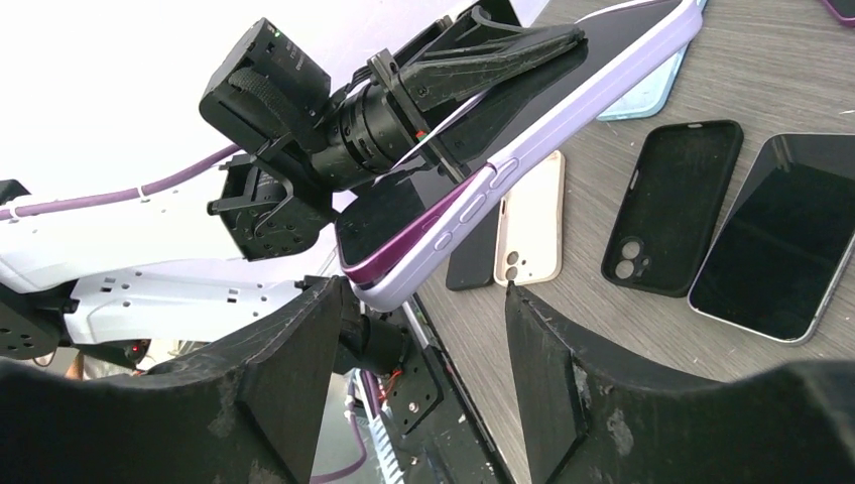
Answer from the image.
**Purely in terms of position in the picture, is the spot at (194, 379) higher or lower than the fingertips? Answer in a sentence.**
In the picture, the spot at (194, 379) appears lower than the fingertips.

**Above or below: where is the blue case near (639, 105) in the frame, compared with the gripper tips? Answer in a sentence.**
The blue case near (639, 105) appears above the gripper tips in the frame.

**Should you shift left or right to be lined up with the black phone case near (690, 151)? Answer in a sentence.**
In the photo, the black phone case near (690, 151) is found to the right of the gripper.

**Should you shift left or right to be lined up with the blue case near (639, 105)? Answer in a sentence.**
In the photo, the blue case near (639, 105) is found to the right of the gripper.

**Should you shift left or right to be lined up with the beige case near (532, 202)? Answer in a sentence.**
In the photo, the beige case near (532, 202) is found to the right of the gripper.

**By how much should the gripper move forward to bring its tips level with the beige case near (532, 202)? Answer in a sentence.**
Along the gripper's pointing direction, the beige case near (532, 202) lies ahead of the fingertips by 25.5 centimeters.

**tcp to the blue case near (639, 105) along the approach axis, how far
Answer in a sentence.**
Only counting the approach direction, the blue case near (639, 105) is forward of the fingertip plane by 28.9 centimeters.

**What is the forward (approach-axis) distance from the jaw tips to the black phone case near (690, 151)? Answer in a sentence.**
The remaining forward travel before the fingers are even with the black phone case near (690, 151) is 21.0 centimeters.

